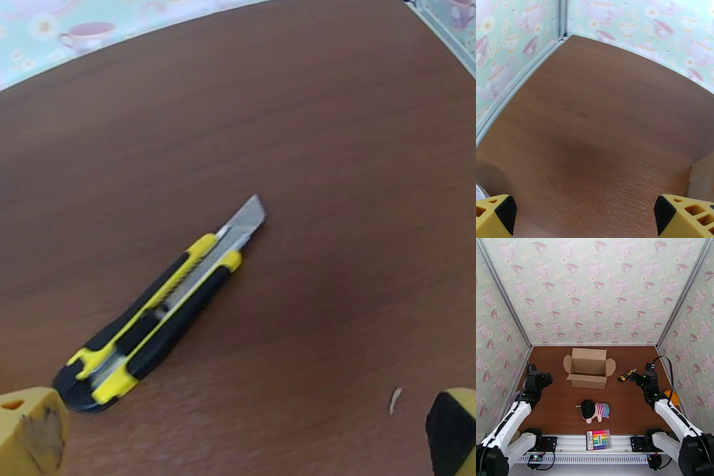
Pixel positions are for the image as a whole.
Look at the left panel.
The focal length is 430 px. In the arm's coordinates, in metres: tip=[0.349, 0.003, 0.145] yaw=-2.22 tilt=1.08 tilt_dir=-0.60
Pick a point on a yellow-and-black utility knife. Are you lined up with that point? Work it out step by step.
Yellow-and-black utility knife: at (159, 312)
Going straight down, the gripper lands at: (285, 435)
Offset right in the image ≈ -0.072 m
Offset up in the image ≈ 0.071 m
Image right, in the arm's axes = (cos(yaw), sin(yaw)) = (cos(-2.22), sin(-2.22)) = (-0.605, -0.797)
Image up, in the arm's axes = (-sin(yaw), cos(yaw)) = (0.797, -0.605)
Move = offset right · image right + offset up · image up = -0.072 · (-0.605, -0.797) + 0.071 · (0.797, -0.605) = (0.100, 0.014) m
Target = tip + move = (0.349, 0.003) + (0.100, 0.014) = (0.449, 0.017) m
Length of the move = √(0.100² + 0.014²) = 0.101 m
Lined up (within 0.02 m)? 0.101 ≥ 0.02, so no
